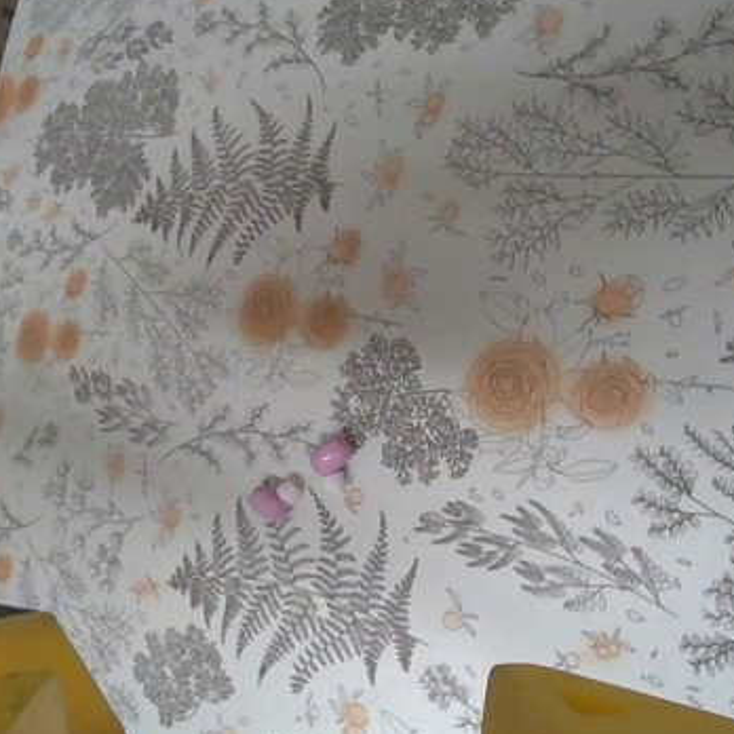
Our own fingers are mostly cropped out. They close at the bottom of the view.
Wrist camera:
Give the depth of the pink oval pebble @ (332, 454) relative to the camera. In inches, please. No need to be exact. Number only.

15

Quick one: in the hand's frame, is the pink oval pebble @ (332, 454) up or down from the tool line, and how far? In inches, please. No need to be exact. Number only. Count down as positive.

5

